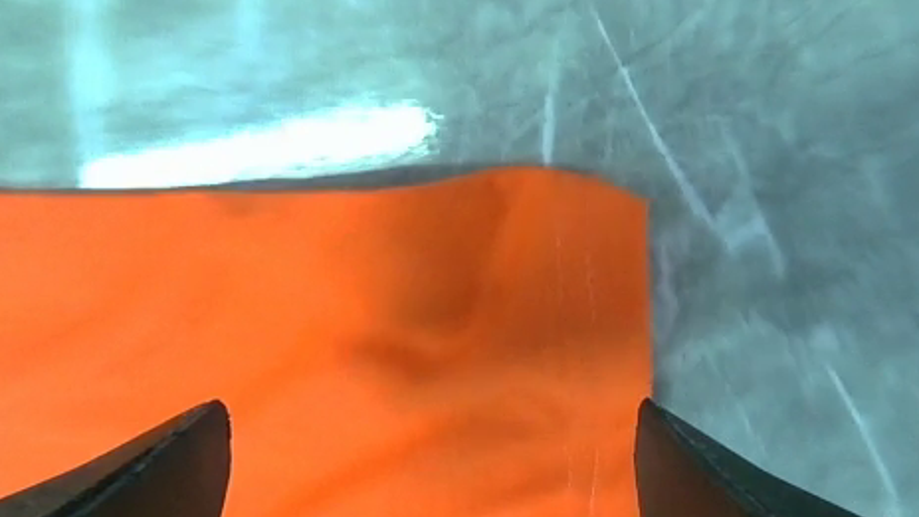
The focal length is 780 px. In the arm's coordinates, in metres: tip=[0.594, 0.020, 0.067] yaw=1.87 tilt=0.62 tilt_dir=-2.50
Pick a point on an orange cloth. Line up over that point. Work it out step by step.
Orange cloth: pixel (424, 357)
Where the gripper would land: (473, 353)
Gap right in the picture ≈ -0.012 m
Gap up in the picture ≈ -0.002 m
Picture right, in the arm's axes = (cos(yaw), sin(yaw)) = (cos(1.87), sin(1.87)) = (-0.295, 0.956)
Picture up, in the arm's axes = (-sin(yaw), cos(yaw)) = (-0.956, -0.295)
Move = gap right × picture right + gap up × picture up = -0.012 × (-0.295, 0.956) + (-0.002) × (-0.956, -0.295) = (0.005, -0.011) m
Goal = tip + move = (0.594, 0.020) + (0.005, -0.011) = (0.599, 0.009) m
Length of the move = √(0.005² + (-0.011)²) = 0.012 m
Lined up before moving (within 0.02 m)? 0.012 < 0.02, so yes
